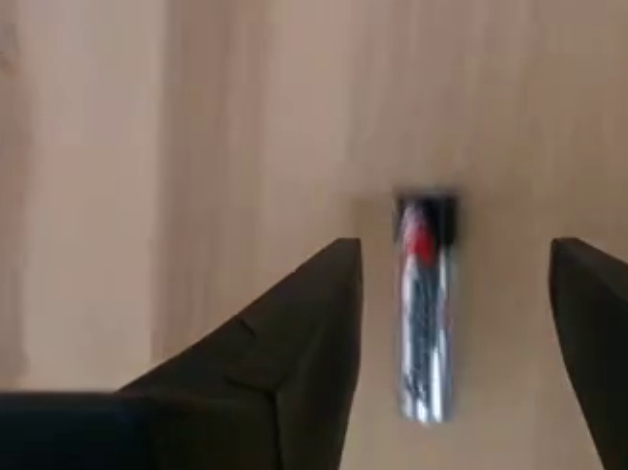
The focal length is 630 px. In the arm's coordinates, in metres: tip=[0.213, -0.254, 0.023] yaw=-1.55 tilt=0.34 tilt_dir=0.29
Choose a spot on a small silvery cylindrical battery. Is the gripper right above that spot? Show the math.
Small silvery cylindrical battery: pixel (423, 210)
Spot straight below the gripper: (455, 241)
Offset right in the picture ≈ -0.007 m
Offset up in the picture ≈ 0.007 m
Picture right, in the arm's axes = (cos(yaw), sin(yaw)) = (cos(-1.55), sin(-1.55)) = (0.021, -1.000)
Picture up, in the arm's axes = (-sin(yaw), cos(yaw)) = (1.000, 0.021)
Move = offset right × picture right + offset up × picture up = -0.007 × (0.021, -1.000) + 0.007 × (1.000, 0.021) = (0.007, 0.007) m
Goal = tip + move = (0.213, -0.254) + (0.007, 0.007) = (0.220, -0.247) m
Distance to move = √(0.007² + 0.007²) = 0.010 m
Lined up (within 0.02 m)? 0.010 < 0.02, so yes
